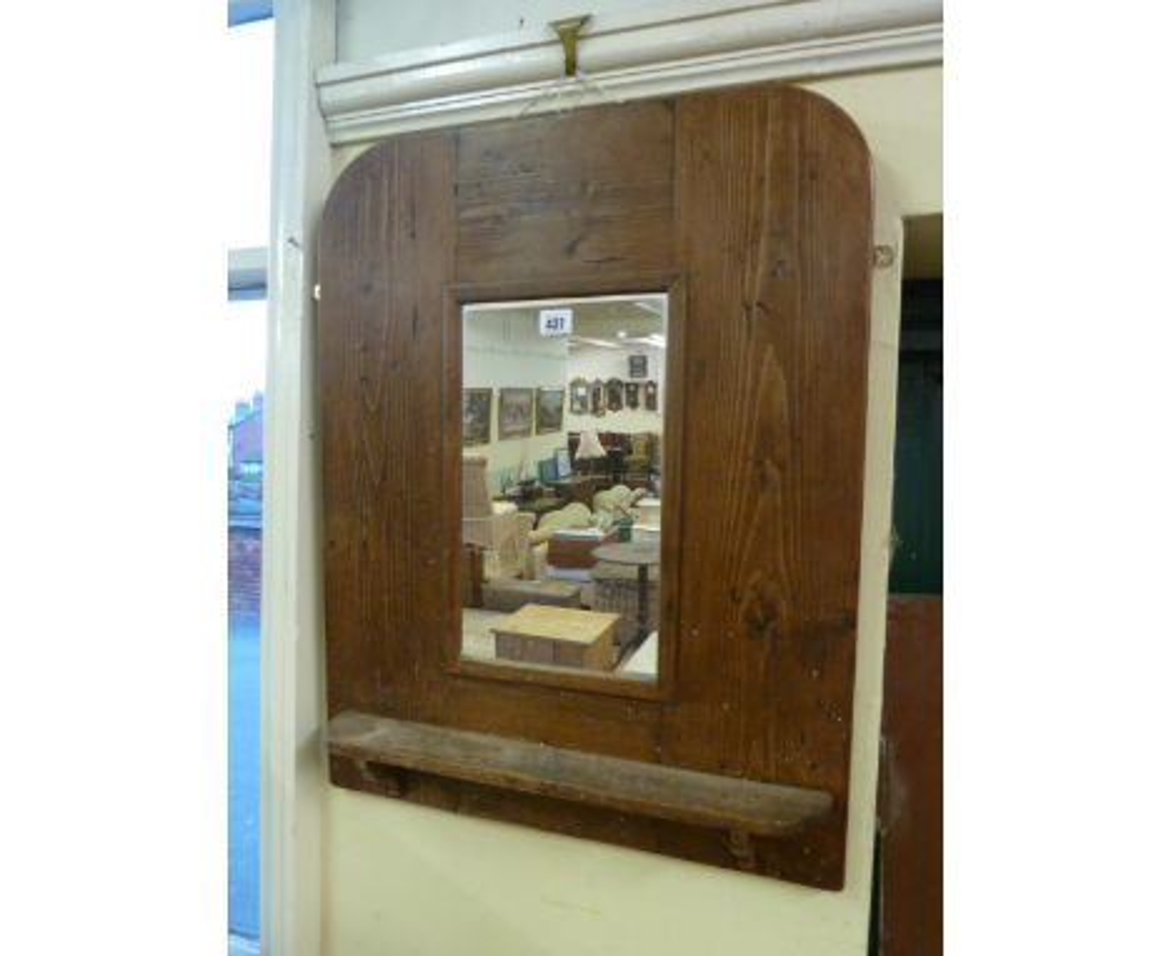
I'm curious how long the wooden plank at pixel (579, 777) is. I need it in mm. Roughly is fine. 518 millimeters
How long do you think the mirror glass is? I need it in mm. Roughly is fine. 417 millimeters
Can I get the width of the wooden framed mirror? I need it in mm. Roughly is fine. 551 millimeters
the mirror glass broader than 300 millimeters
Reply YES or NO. NO
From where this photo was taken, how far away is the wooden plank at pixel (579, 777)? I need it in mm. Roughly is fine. 845 millimeters
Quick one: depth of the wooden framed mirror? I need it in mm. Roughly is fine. 819 millimeters
